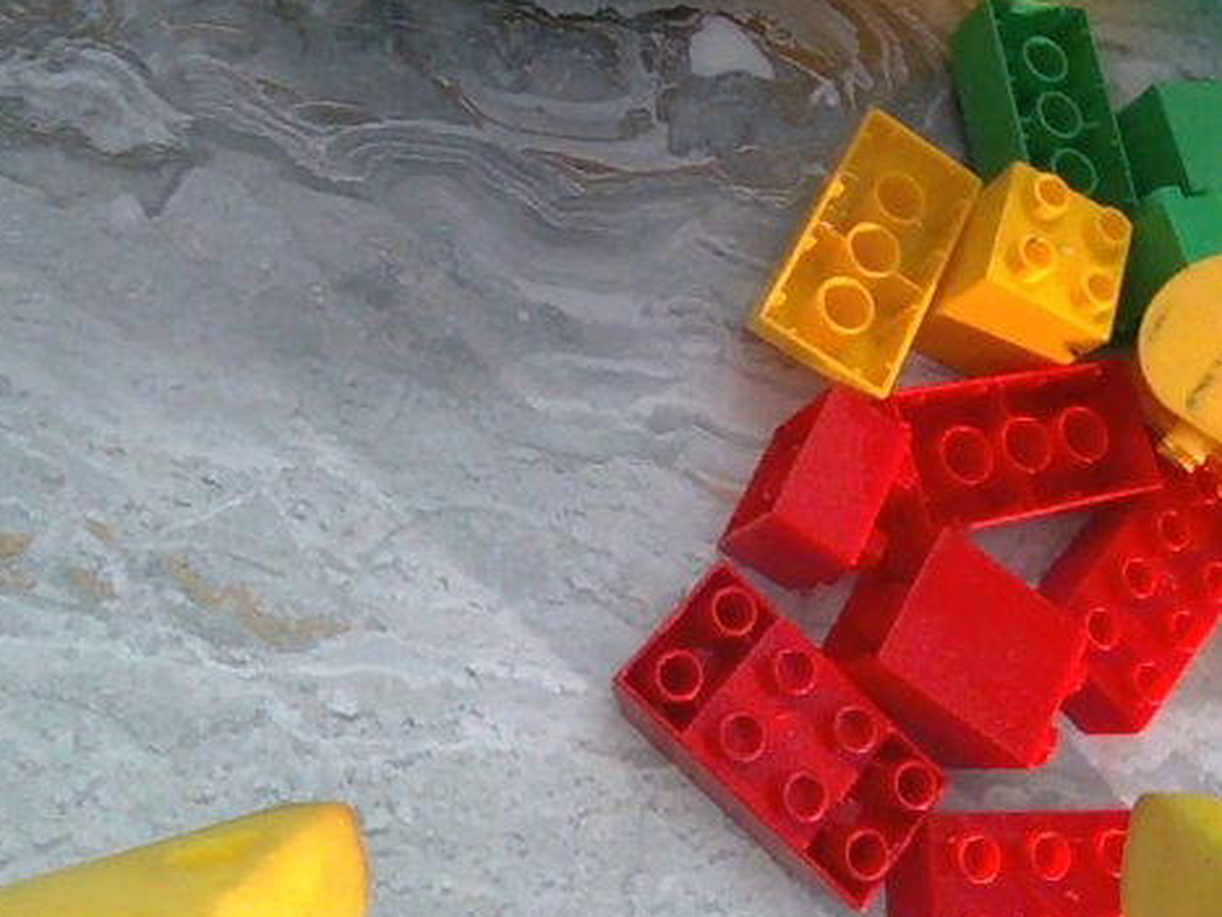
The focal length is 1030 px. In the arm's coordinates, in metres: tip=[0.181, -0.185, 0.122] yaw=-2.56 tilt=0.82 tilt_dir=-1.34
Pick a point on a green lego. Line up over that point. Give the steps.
Green lego: pixel (1022, 53)
Going straight down, the gripper lands at: (533, 829)
Gap right in the picture ~ 0.107 m
Gap up in the picture ~ 0.185 m
Picture right, in the arm's axes = (cos(yaw), sin(yaw)) = (cos(-2.56), sin(-2.56)) = (-0.836, -0.549)
Picture up, in the arm's axes = (-sin(yaw), cos(yaw)) = (0.549, -0.836)
Move = gap right * picture right + gap up * picture up = 0.107 * (-0.836, -0.549) + 0.185 * (0.549, -0.836) = (0.012, -0.213) m
New position = tip + move = (0.181, -0.185) + (0.012, -0.213) = (0.193, -0.398) m
Distance to move = sqrt(0.012**2 + (-0.213)**2) = 0.213 m
Lined up before moving (within 0.02 m)? 0.213 >= 0.02, so no
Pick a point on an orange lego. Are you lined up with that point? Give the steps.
Orange lego: pixel (844, 306)
Going straight down, the gripper lands at: (533, 829)
Gap right in the picture ~ 0.058 m
Gap up in the picture ~ 0.108 m
Picture right, in the arm's axes = (cos(yaw), sin(yaw)) = (cos(-2.56), sin(-2.56)) = (-0.836, -0.549)
Picture up, in the arm's axes = (-sin(yaw), cos(yaw)) = (0.549, -0.836)
Move = gap right * picture right + gap up * picture up = 0.058 * (-0.836, -0.549) + 0.108 * (0.549, -0.836) = (0.011, -0.122) m
New position = tip + move = (0.181, -0.185) + (0.011, -0.122) = (0.192, -0.307) m
Distance to move = sqrt(0.011**2 + (-0.122)**2) = 0.122 m
Lined up (within 0.02 m)? 0.122 >= 0.02, so no
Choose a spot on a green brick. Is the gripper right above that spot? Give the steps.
Green brick: pixel (1197, 142)
Going straight down, the gripper lands at: (533, 829)
Gap right in the picture ~ 0.148 m
Gap up in the picture ~ 0.161 m
Picture right, in the arm's axes = (cos(yaw), sin(yaw)) = (cos(-2.56), sin(-2.56)) = (-0.836, -0.549)
Picture up, in the arm's axes = (-sin(yaw), cos(yaw)) = (0.549, -0.836)
Move = gap right * picture right + gap up * picture up = 0.148 * (-0.836, -0.549) + 0.161 * (0.549, -0.836) = (-0.035, -0.216) m
New position = tip + move = (0.181, -0.185) + (-0.035, -0.216) = (0.146, -0.401) m
Distance to move = sqrt((-0.035)**2 + (-0.216)**2) = 0.219 m
Lined up (within 0.02 m)? 0.219 >= 0.02, so no
